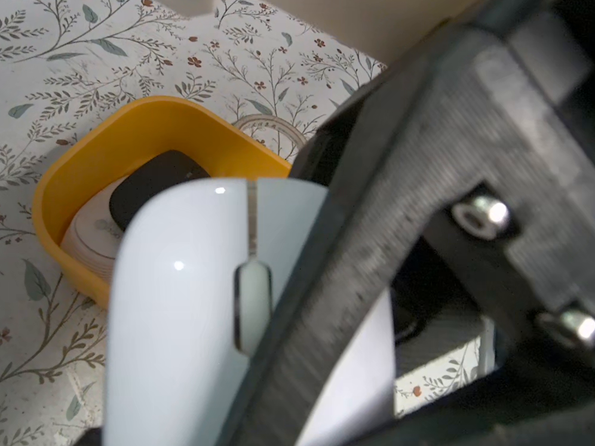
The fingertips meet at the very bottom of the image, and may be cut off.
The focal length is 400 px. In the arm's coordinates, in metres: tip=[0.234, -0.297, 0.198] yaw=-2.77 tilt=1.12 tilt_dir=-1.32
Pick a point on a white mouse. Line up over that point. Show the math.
White mouse: at (177, 364)
Going straight down, the gripper lands at: (248, 444)
Offset right in the picture ~ -0.020 m
Offset up in the picture ~ 0.008 m
Picture right, in the arm's axes = (cos(yaw), sin(yaw)) = (cos(-2.77), sin(-2.77)) = (-0.932, -0.363)
Picture up, in the arm's axes = (-sin(yaw), cos(yaw)) = (0.363, -0.932)
Move = offset right * picture right + offset up * picture up = -0.020 * (-0.932, -0.363) + 0.008 * (0.363, -0.932) = (0.022, 0.000) m
New position = tip + move = (0.234, -0.297) + (0.022, 0.000) = (0.256, -0.297) m
Distance to move = sqrt(0.022**2 + 0.000**2) = 0.022 m
Lined up before the move (within 0.02 m)? 0.022 >= 0.02, so no
